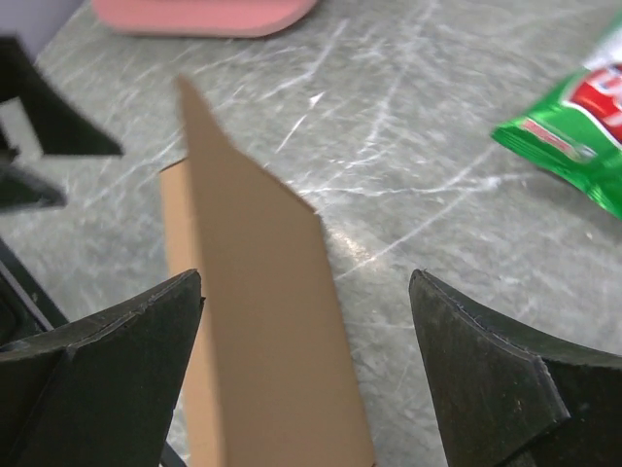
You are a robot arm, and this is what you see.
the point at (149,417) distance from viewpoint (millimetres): 104
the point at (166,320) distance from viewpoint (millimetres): 115
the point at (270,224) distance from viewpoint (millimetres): 302
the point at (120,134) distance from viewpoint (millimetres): 554
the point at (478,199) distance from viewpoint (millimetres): 397
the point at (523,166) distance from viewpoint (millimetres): 394
